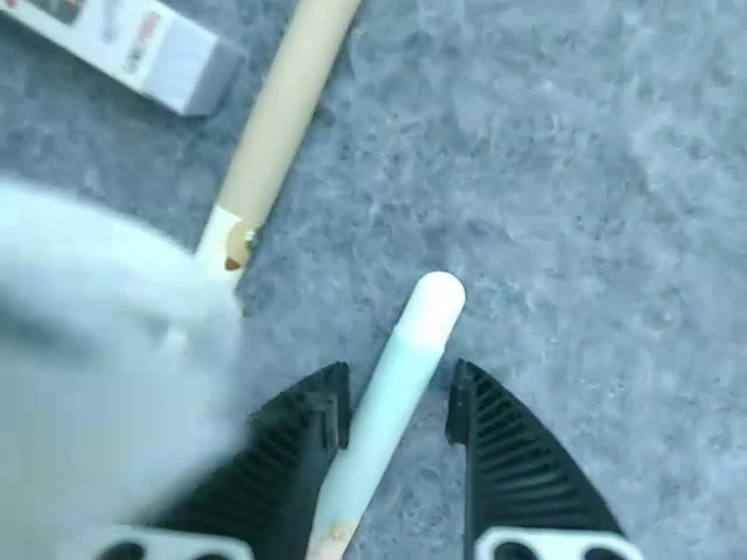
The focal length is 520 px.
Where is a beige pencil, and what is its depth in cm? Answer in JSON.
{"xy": [281, 117], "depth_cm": 10.4}
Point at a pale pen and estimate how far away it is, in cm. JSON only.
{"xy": [409, 351], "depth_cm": 11.5}
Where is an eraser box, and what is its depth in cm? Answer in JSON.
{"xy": [130, 40], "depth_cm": 9.6}
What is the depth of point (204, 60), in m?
0.099
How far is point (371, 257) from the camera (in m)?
0.118
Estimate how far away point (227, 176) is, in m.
0.109
